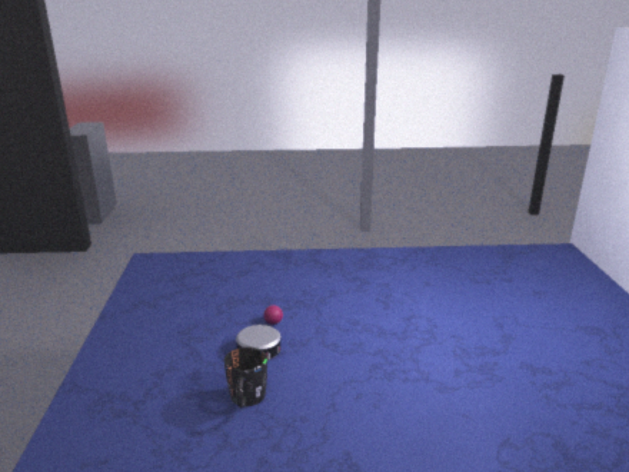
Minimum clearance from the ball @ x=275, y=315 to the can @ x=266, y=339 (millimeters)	43
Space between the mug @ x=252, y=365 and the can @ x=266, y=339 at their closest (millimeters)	63
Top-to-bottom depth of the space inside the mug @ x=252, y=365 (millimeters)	74
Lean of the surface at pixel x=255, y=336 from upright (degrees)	90
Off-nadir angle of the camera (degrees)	68
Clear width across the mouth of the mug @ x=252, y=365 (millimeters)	66
